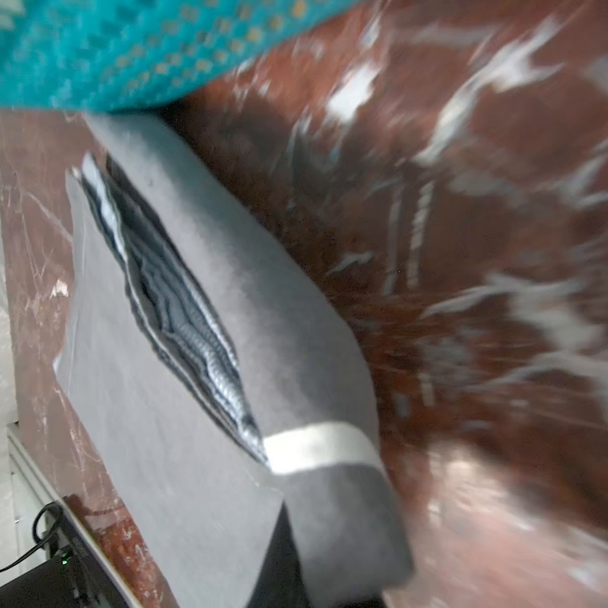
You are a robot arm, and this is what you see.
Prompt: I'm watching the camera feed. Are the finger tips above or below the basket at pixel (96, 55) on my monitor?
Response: In the photo, the finger tips are below the basket at pixel (96, 55).

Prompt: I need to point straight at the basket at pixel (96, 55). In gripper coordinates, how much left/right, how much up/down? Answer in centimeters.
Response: Go 8.0 centimeters left and 10.8 centimeters up.

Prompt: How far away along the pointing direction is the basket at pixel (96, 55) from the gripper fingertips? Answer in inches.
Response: 3.3 inches.

